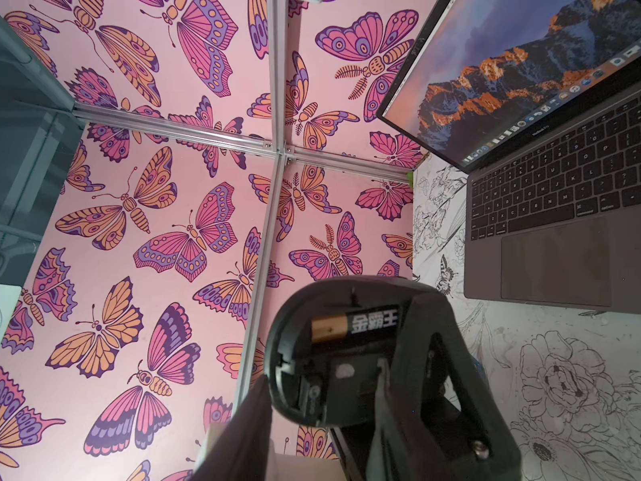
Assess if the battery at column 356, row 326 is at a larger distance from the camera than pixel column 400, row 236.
No
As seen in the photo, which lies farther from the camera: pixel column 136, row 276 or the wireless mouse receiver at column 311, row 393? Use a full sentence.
Comparing how far pixel column 136, row 276 and the wireless mouse receiver at column 311, row 393 are from the camera, the farther is pixel column 136, row 276.
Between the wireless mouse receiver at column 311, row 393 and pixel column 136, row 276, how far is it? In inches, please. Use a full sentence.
Taking depth into account, pixel column 136, row 276 and the wireless mouse receiver at column 311, row 393 are 28.8 in apart.
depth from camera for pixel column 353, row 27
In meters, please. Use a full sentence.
Measured from the camera, pixel column 353, row 27 is 0.454 m away.
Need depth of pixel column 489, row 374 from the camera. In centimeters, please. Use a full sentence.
Pixel column 489, row 374 appears at a camera distance of 40.8 cm.
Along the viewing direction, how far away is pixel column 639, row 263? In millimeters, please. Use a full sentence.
Looking through the camera, pixel column 639, row 263 is about 242 mm away.
